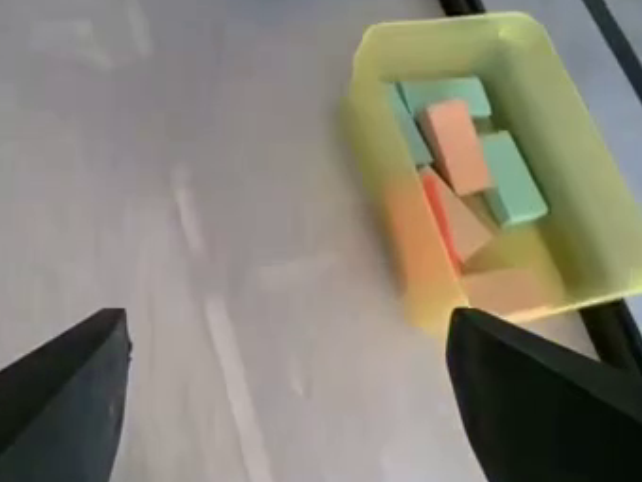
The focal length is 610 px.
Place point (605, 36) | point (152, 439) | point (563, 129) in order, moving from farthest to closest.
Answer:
point (605, 36) → point (563, 129) → point (152, 439)

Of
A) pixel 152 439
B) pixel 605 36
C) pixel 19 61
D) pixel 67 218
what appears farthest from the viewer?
pixel 605 36

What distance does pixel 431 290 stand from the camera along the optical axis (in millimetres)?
347

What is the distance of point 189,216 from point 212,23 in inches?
5.84

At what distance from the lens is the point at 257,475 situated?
31.8 centimetres

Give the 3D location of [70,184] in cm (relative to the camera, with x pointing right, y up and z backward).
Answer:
(-14.7, 3.4, -34.4)

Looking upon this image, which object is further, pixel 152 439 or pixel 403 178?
pixel 403 178

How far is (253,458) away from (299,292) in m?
0.10

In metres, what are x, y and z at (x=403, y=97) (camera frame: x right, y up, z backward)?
(0.052, 0.095, -0.419)

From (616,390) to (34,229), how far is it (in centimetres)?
31.7

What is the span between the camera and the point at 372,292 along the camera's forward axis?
379 mm

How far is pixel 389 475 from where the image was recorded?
340mm

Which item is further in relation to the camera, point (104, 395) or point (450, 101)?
point (450, 101)

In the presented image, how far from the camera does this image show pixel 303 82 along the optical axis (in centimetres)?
42.3

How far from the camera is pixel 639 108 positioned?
5.828ft

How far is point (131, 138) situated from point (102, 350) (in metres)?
0.30

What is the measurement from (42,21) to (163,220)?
16.1 centimetres

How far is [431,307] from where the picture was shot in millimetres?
351

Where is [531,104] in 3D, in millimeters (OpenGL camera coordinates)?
(133, 88, -422)

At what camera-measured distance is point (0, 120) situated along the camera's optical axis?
345 mm

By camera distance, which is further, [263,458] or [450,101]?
[450,101]

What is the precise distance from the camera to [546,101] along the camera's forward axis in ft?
1.35

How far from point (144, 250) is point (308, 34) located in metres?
0.20
